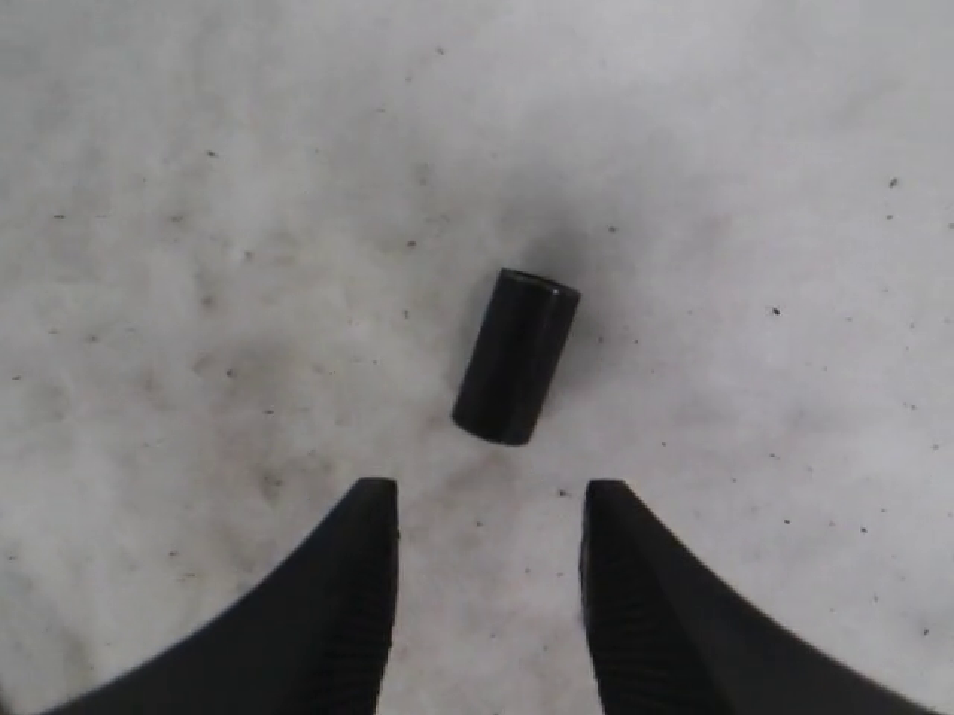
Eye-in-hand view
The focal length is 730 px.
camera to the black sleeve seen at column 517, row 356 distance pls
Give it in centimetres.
14.3 cm

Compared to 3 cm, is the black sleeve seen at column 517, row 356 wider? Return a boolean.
false

